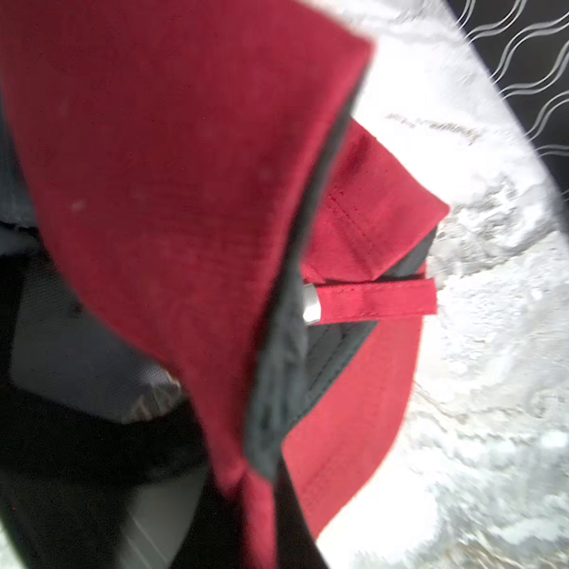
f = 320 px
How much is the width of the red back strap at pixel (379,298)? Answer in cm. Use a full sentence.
The red back strap at pixel (379,298) is roughly 1.7 cm across.

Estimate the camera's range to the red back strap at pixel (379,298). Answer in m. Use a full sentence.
From the viewpoint of this photo, the red back strap at pixel (379,298) is 0.148 m away.

